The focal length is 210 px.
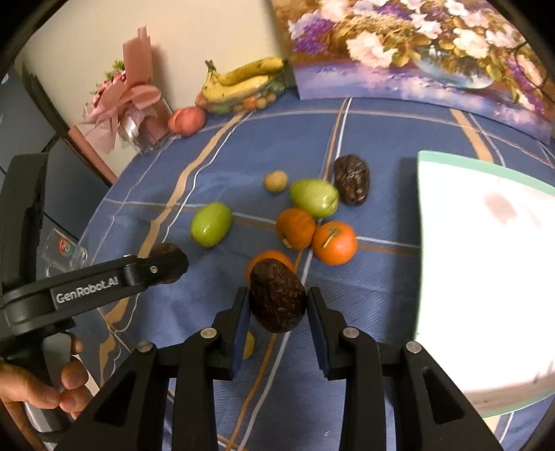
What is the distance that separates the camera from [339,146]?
24.3 cm

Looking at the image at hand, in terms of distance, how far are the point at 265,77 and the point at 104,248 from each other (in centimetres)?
47.5

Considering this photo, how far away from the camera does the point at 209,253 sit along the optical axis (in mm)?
222

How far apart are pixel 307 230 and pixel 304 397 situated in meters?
0.132

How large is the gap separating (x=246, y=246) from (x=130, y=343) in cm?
19.3

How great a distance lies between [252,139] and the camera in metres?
0.313

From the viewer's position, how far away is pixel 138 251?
0.271 metres

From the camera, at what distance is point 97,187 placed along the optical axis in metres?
1.025

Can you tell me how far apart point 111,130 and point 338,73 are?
1.742 feet

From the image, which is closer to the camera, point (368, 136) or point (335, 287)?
point (335, 287)

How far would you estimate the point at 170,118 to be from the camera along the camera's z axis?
0.448 m

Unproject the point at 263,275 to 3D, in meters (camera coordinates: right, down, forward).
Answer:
(-0.007, 0.020, 0.111)

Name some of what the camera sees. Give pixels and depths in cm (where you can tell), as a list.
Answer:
- pink bouquet (121,101): 30.9 cm
- glass (64,252)

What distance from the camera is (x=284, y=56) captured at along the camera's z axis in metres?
0.346

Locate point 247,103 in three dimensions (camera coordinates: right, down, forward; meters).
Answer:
(-0.061, -0.284, 0.382)

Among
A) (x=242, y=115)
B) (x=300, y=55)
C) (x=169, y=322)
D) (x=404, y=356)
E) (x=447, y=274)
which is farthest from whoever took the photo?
(x=242, y=115)

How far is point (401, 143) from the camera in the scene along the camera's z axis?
212mm

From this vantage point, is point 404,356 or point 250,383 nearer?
point 404,356
